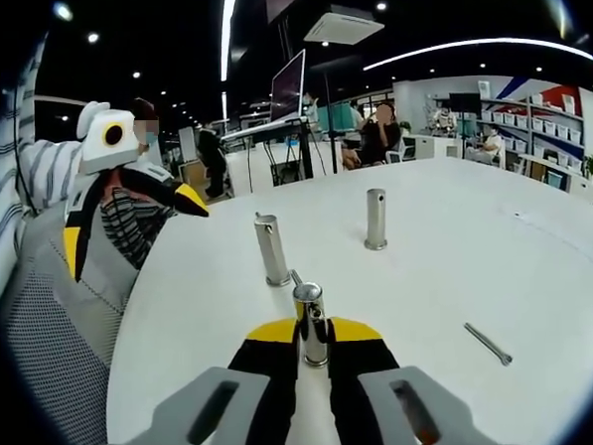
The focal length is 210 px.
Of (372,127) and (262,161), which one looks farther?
(372,127)

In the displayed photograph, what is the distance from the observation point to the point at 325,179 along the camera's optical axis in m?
0.552

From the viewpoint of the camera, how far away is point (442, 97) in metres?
3.669

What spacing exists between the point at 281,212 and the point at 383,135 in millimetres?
2242

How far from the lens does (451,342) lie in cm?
9.7

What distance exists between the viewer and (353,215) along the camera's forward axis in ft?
1.029

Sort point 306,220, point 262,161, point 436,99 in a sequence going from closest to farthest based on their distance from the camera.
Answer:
1. point 306,220
2. point 262,161
3. point 436,99

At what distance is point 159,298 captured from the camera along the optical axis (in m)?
0.186

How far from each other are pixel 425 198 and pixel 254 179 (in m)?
1.799

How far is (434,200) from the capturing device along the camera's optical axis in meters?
0.327

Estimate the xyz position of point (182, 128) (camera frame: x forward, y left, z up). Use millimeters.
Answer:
(4442, 2941, 2412)

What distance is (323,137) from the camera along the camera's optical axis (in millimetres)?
1892

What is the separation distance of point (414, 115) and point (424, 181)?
5652mm

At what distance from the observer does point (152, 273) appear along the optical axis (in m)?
0.235

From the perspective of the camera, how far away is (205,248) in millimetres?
282

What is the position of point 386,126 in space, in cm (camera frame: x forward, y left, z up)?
(210.0, -103.7, 111.7)

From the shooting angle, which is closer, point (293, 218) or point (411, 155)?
point (293, 218)

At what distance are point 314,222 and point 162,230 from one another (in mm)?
321

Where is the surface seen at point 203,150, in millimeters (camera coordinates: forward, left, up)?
(3275, 1635, 1260)

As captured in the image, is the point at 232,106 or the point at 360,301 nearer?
the point at 360,301

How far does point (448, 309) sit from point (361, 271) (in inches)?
3.60

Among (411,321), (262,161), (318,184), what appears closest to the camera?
(411,321)

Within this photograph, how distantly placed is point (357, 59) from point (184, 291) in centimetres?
208.2
